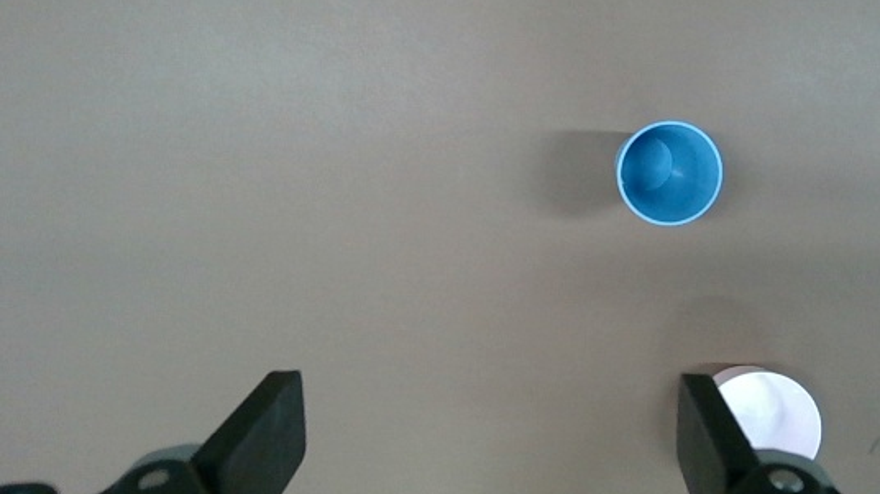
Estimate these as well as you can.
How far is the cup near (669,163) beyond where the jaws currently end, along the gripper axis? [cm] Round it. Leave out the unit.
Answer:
42
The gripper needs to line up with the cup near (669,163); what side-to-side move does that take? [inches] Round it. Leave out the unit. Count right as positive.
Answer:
5
